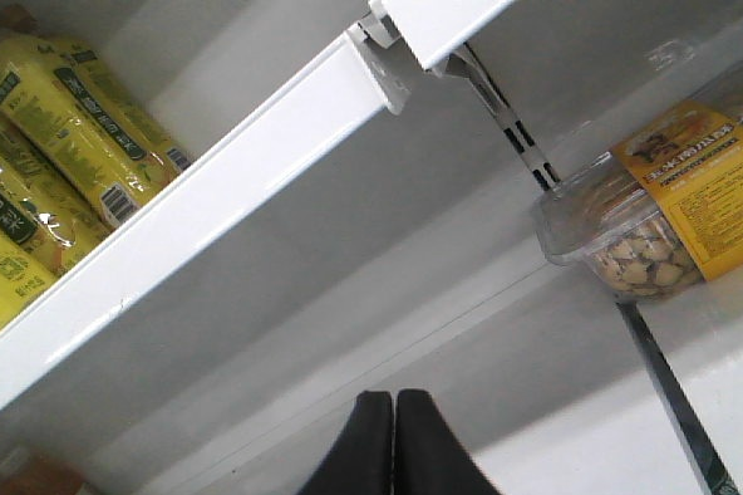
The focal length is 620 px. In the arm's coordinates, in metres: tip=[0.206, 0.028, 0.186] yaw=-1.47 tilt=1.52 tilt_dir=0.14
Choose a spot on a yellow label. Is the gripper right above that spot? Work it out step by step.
Yellow label: pixel (674, 201)
Spot straight below the gripper: below the image
Error right in the image ≈ 0.126 m
Error up in the image ≈ 0.315 m
Image right, in the arm's axes = (cos(yaw), sin(yaw)) = (cos(-1.47), sin(-1.47)) = (0.101, -0.995)
Image up, in the arm's axes = (-sin(yaw), cos(yaw)) = (0.995, 0.101)
Move = error right · image right + error up · image up = 0.126 · (0.101, -0.995) + 0.315 · (0.995, 0.101) = (0.326, -0.094) m
Target = tip + move = (0.206, 0.028) + (0.326, -0.094) = (0.532, -0.066) m
Distance to move = √(0.326² + (-0.094)²) = 0.339 m
Lined up (within 0.02 m)? 0.339 ≥ 0.02, so no
